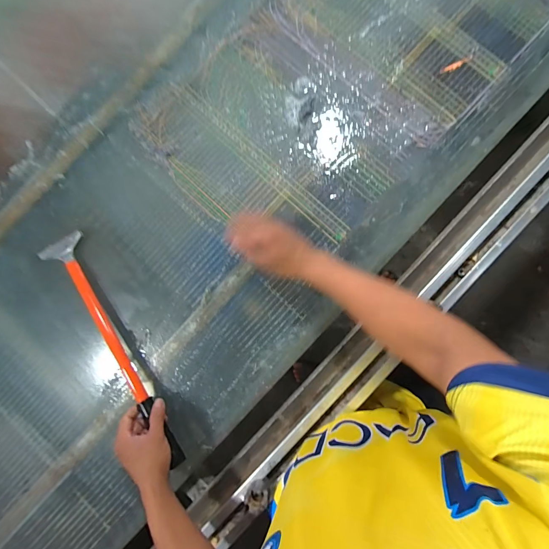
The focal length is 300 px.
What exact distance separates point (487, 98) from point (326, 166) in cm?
30.6

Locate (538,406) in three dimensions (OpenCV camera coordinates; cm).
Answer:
(18.6, 9.3, 20.2)

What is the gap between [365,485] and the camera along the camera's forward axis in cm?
27.3

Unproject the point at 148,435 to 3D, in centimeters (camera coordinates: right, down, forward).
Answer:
(-20.1, 25.8, 48.8)

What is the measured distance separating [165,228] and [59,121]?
11.71 inches

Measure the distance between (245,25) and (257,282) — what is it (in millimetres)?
482

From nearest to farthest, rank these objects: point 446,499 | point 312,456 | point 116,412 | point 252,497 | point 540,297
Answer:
1. point 446,499
2. point 312,456
3. point 252,497
4. point 116,412
5. point 540,297

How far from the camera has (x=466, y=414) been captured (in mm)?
248

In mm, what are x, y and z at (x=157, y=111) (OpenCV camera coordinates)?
(-218, -305, 588)

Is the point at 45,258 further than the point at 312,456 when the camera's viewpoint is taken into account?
Yes

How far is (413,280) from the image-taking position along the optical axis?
503 mm

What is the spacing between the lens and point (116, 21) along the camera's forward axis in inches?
23.90

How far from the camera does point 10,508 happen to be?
570 mm

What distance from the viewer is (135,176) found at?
1.906 ft

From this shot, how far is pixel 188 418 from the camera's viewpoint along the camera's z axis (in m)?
0.538

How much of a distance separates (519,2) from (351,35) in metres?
0.303

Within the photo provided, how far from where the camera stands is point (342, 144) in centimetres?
54.7

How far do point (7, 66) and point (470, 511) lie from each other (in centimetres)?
94.0

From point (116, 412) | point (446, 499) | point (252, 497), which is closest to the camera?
point (446, 499)

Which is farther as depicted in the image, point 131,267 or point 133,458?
point 131,267

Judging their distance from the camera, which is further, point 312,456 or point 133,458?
point 133,458

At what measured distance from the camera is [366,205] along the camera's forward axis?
534 mm

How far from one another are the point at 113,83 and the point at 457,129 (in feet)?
2.108
